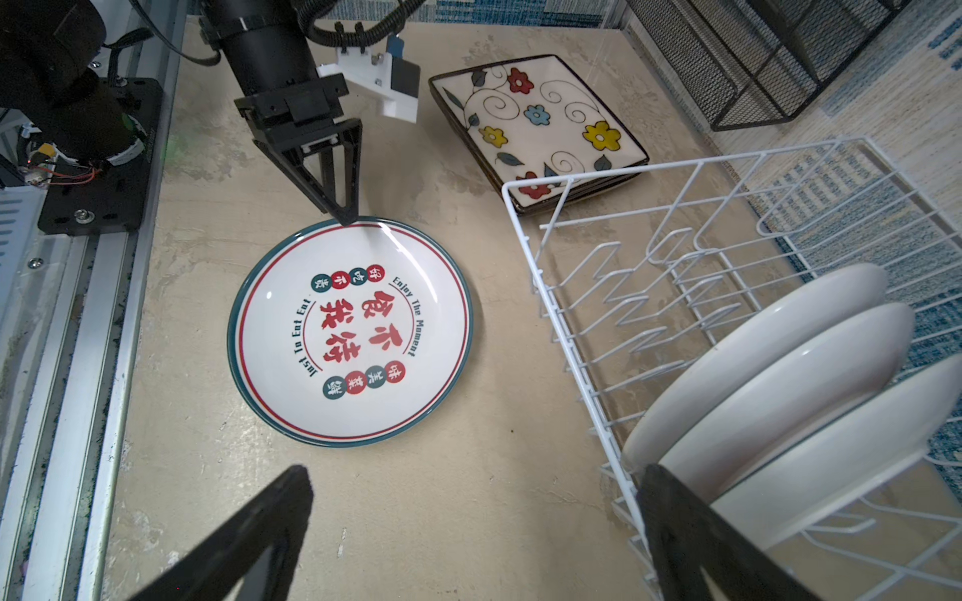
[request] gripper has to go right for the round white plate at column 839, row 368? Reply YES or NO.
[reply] YES
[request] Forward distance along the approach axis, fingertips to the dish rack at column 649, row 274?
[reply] 31.2 centimetres.
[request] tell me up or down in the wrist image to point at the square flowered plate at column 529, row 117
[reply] The gripper should go up.
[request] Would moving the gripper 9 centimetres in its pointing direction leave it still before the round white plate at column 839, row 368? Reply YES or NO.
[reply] NO
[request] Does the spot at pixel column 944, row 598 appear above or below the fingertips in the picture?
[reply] The spot at pixel column 944, row 598 appears below the fingertips in the picture.
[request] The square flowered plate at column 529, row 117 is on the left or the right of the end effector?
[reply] Easy: right.
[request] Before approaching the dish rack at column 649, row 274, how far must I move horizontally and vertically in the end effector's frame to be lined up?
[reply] It's 20.4 centimetres right and 6.9 centimetres down in the gripper's frame.
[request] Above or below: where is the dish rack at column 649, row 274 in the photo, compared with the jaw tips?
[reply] The dish rack at column 649, row 274 appears above the jaw tips in the photo.
